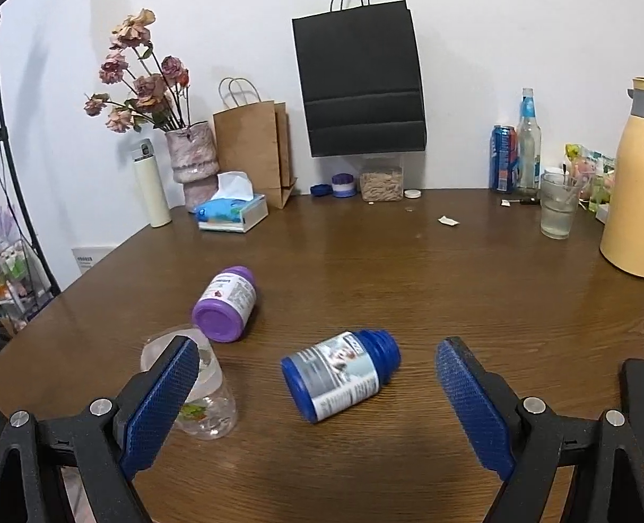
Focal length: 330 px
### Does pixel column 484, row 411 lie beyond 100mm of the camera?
Nope

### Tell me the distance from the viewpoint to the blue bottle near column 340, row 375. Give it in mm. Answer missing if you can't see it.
251mm

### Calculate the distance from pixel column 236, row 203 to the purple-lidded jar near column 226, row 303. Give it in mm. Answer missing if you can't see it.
364mm

